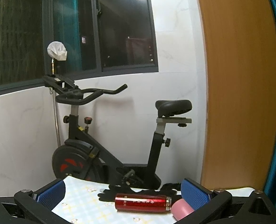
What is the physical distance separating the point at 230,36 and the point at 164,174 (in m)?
1.15

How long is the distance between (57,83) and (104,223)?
0.92 meters

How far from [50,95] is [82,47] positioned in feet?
1.68

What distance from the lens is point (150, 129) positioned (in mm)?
1312

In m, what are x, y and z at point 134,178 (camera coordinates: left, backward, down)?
(0.017, -0.899, 0.353)

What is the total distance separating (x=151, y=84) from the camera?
1259 mm

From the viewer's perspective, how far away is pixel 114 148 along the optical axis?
1.40 meters

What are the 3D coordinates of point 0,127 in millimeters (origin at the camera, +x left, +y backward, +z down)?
(881, -879, 67)

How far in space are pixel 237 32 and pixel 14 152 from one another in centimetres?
141.2

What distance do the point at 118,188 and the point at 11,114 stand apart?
893mm

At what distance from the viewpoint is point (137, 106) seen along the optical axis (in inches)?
51.53

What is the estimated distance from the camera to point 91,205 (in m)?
0.60

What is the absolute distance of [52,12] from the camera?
143.3cm

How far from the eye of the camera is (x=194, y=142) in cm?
126.2

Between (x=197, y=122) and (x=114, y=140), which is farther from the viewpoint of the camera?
(x=114, y=140)

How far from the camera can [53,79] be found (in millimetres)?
1065

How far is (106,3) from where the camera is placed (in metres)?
1.31

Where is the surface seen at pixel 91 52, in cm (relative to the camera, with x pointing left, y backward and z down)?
(39.3, -144.4, -52.5)

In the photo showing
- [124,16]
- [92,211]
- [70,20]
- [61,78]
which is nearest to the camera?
[92,211]

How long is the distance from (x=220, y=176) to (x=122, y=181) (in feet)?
1.70

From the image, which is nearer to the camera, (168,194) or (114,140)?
(168,194)

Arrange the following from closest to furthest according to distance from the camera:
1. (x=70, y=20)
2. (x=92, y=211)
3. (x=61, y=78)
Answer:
(x=92, y=211), (x=61, y=78), (x=70, y=20)

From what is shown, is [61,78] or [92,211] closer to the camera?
[92,211]
